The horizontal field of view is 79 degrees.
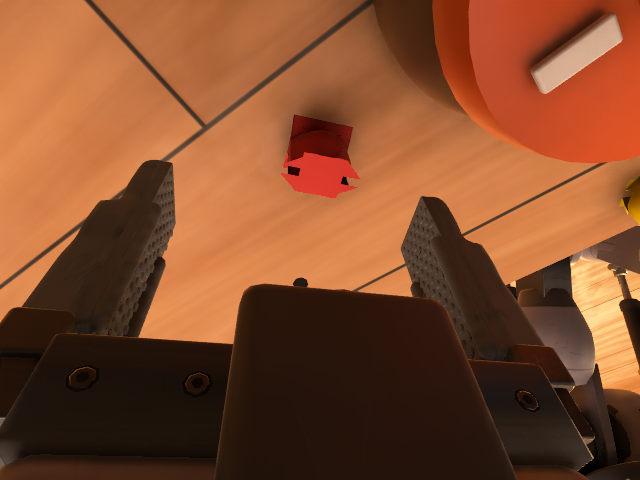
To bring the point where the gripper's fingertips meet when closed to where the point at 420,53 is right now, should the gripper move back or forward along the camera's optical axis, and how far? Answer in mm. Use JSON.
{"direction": "back", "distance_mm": 22}

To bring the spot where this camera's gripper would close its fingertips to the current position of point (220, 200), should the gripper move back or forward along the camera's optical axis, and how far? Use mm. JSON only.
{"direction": "forward", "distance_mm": 57}

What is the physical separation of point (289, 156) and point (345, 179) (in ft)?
0.095

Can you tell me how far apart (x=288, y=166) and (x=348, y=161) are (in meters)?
0.028

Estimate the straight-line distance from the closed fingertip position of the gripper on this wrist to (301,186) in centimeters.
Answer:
2.4

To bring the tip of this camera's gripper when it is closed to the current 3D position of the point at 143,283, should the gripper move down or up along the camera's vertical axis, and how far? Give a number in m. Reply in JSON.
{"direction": "down", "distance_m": 0.026}

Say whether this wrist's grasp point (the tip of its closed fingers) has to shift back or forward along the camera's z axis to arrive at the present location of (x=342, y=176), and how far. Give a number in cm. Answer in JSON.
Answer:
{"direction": "forward", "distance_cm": 1.9}

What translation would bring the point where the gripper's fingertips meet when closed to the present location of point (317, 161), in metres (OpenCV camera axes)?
(0.008, -0.022, 0.014)

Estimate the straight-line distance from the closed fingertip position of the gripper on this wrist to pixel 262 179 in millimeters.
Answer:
59

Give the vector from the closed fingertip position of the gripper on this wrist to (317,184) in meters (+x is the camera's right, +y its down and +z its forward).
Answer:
(0.008, -0.013, 0.021)

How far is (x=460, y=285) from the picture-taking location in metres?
0.116

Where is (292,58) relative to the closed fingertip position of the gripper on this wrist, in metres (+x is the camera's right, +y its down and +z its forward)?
(-0.003, -0.068, 0.015)

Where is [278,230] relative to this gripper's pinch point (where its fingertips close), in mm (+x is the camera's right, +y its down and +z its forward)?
(-15, 7, 72)

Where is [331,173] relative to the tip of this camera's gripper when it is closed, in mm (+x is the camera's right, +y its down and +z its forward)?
(14, -17, 18)

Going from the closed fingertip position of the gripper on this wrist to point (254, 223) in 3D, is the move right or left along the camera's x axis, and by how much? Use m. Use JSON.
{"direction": "left", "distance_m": 0.029}

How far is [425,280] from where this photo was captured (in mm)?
144

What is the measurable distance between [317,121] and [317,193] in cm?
3.7

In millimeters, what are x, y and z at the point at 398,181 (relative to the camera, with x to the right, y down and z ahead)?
(43, -32, 214)

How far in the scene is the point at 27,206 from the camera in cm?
21.0

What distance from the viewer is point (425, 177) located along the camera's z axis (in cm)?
21.4
